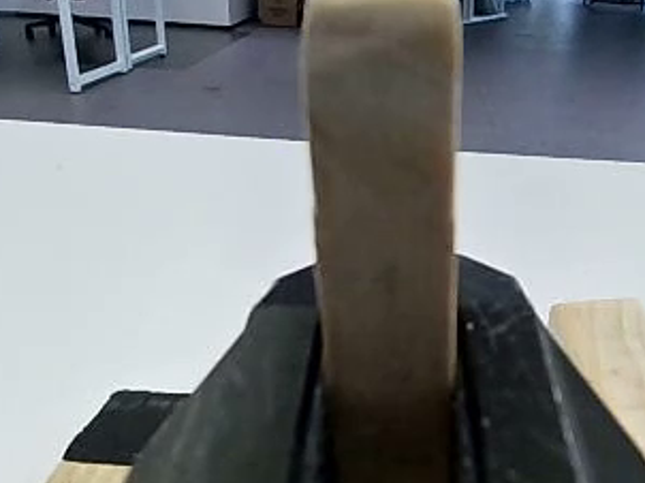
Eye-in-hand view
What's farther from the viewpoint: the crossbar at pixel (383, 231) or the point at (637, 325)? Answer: The point at (637, 325), it's more distant.
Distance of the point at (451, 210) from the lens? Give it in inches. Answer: Around 2.3 inches.
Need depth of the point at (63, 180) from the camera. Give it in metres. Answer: That's 0.378 metres.
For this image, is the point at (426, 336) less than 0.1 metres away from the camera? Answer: yes
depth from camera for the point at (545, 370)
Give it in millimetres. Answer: Somewhere near 63 millimetres.
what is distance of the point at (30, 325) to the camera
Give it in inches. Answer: That's 9.9 inches.
